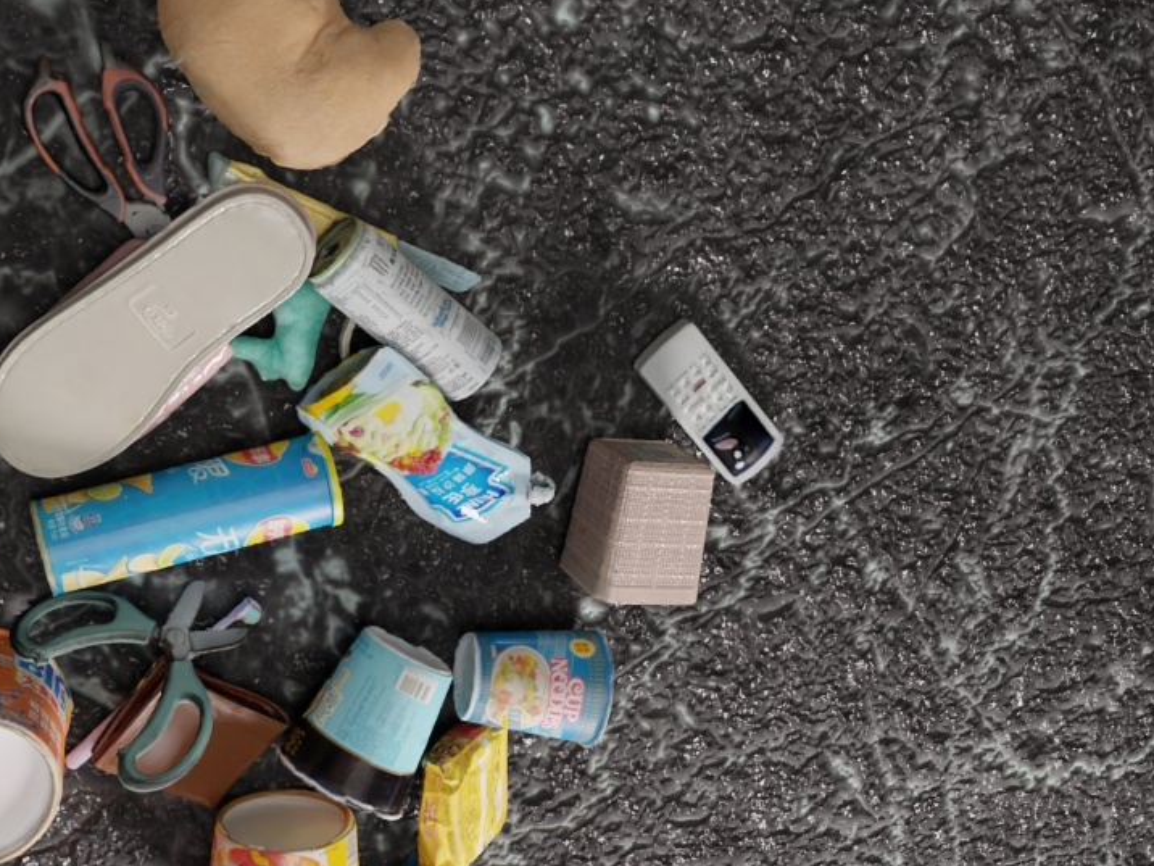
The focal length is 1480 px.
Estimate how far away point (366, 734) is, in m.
1.090
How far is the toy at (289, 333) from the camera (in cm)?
104.7
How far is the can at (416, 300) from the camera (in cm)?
103.9
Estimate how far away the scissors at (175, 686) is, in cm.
105.9
